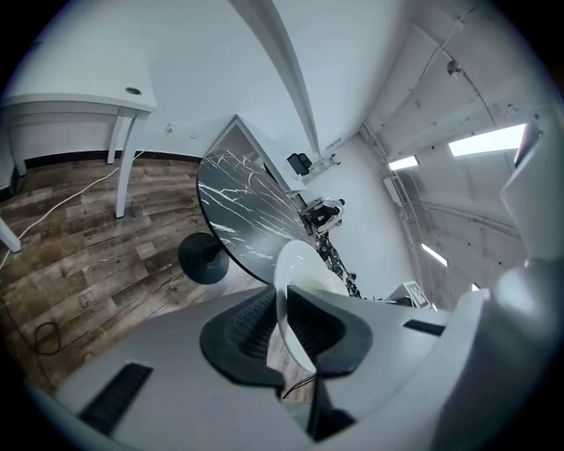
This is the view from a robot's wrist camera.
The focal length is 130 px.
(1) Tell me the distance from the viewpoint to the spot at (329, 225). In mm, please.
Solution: 3066 mm
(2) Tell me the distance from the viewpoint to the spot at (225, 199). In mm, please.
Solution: 434 mm
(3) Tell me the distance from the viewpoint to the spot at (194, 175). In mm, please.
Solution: 1264 mm
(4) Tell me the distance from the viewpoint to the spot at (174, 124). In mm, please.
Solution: 768 mm
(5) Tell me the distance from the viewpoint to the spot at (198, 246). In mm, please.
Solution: 955 mm
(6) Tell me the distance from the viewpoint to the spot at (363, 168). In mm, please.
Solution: 3868 mm
